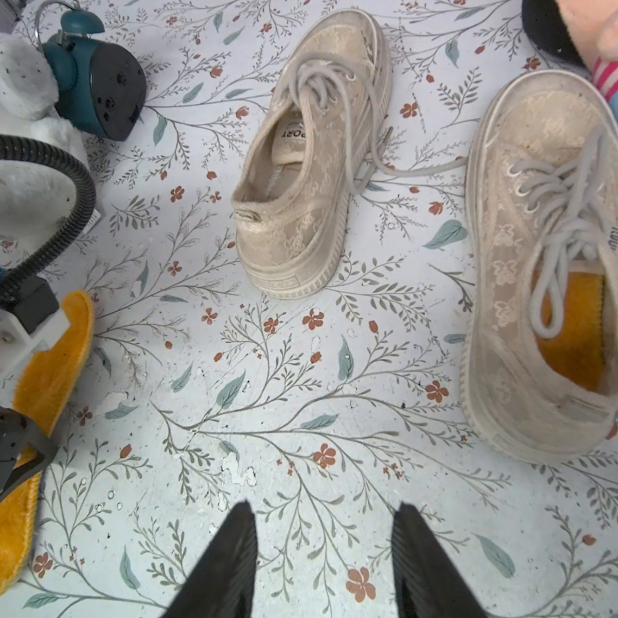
Before grasping the teal alarm clock, does the gripper need to go left? Write 1 for yes and 0 for no.

1

Left/right offset of the orange fuzzy insole at column 0, row 544 with respect to the end effector in centimeters? Use a full sentence.

Measured sideways from the fingers, the position of the orange fuzzy insole at column 0, row 544 is 24.7 centimeters left.

what's the side-to-side gap from the fingers to the beige shoe at column 547, row 177
Give it in centimeters. Use a full sentence.

The sideways correction needed to align the end effector with the beige shoe at column 547, row 177 is 13.0 centimeters right.

Depth of the teal alarm clock from the viewer in centimeters? Use a full sentence.

The camera sees the teal alarm clock at a depth of 35.9 centimeters.

How far in the gripper's pointing direction does the orange fuzzy insole at column 0, row 544 lie beyond the fingertips in centimeters? Use a full sentence.

Projected onto the approach axis, the distance from the fingertips to the orange fuzzy insole at column 0, row 544 comes to 11.1 centimeters.

Range to the beige shoe at column 547, row 177 in centimeters? Use a full sentence.

The camera depth at the beige shoe at column 547, row 177 is 21.6 centimeters.

